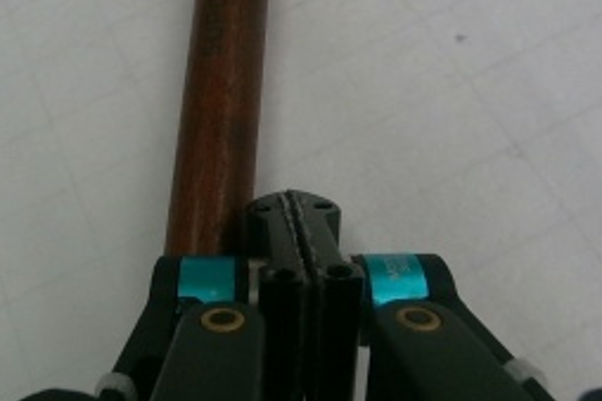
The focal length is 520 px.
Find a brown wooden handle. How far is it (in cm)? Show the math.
Location: (219, 124)
Opposite edges: (186, 90), (259, 99)
Size in pixels = sqrt((259 - 186)**2 + (99 - 90)**2) = 74 px
Physical size ~ 1.4 cm
Depth = focal length * physical size / size in pixels = 520 * 1.4 / 74 = 9.8 cm
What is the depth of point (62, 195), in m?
0.123
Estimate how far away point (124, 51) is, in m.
0.134
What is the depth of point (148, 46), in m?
0.134
